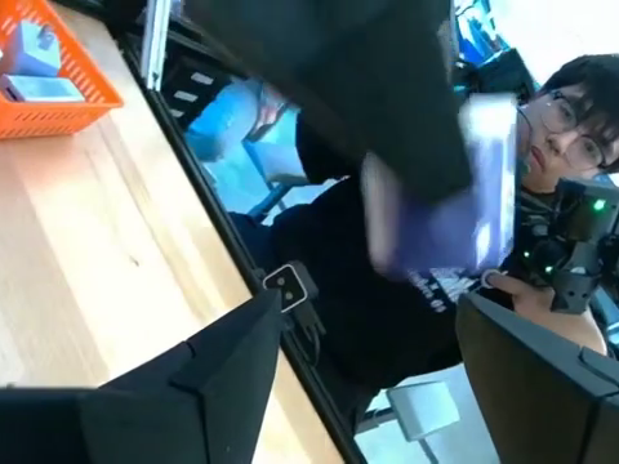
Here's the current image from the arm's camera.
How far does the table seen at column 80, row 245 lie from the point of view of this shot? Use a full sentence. The table seen at column 80, row 245 lies at roughly 0.345 m from the camera.
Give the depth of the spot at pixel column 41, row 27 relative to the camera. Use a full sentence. The camera depth at the spot at pixel column 41, row 27 is 0.375 m.
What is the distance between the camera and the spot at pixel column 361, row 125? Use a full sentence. Looking through the camera, the spot at pixel column 361, row 125 is about 0.075 m away.
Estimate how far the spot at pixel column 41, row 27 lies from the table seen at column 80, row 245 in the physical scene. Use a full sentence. Going straight from the table seen at column 80, row 245 to the spot at pixel column 41, row 27 covers 0.198 m.
